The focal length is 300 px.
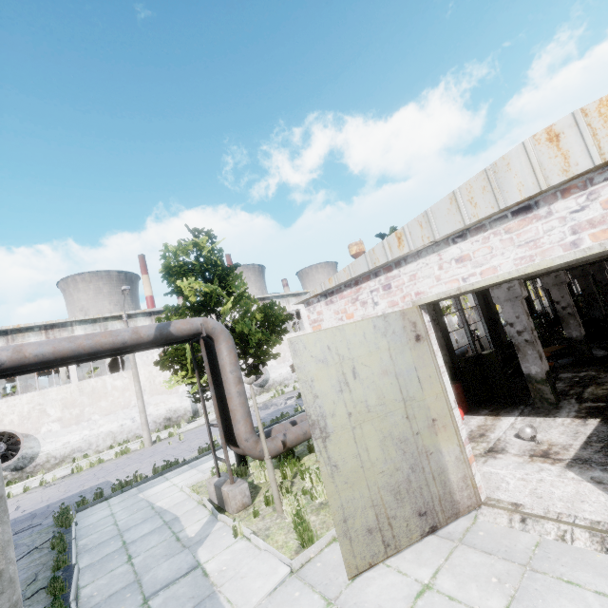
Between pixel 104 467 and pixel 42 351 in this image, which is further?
pixel 104 467

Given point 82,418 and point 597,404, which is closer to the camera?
point 597,404

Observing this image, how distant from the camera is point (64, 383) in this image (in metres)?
23.9

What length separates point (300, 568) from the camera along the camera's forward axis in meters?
5.40

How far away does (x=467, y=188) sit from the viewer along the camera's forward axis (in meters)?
4.95

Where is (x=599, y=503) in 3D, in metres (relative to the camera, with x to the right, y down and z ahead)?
(4.81, 3.24, 4.95)

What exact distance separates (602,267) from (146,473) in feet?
99.4

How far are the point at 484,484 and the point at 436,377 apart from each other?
2.58m

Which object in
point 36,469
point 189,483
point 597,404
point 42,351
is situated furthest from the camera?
point 36,469

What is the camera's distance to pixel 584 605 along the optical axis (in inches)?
141

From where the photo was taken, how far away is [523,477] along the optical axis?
241 inches

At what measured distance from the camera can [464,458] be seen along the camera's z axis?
5707 millimetres

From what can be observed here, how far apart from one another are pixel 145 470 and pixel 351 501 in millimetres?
13367

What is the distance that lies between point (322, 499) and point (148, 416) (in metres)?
21.4

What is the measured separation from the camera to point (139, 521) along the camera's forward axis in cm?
909

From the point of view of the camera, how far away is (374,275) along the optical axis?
22.6 feet

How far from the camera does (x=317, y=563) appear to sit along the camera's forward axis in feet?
17.7

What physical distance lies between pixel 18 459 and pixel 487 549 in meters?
26.4

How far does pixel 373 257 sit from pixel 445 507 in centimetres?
486

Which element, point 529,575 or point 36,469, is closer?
point 529,575

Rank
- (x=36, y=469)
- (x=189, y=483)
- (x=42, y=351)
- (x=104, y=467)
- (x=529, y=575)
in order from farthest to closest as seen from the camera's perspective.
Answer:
(x=36, y=469)
(x=104, y=467)
(x=189, y=483)
(x=42, y=351)
(x=529, y=575)

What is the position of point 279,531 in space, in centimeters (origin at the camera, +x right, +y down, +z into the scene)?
(-53, 500, 668)

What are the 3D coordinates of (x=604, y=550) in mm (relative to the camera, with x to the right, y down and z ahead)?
(4146, 3399, 4191)
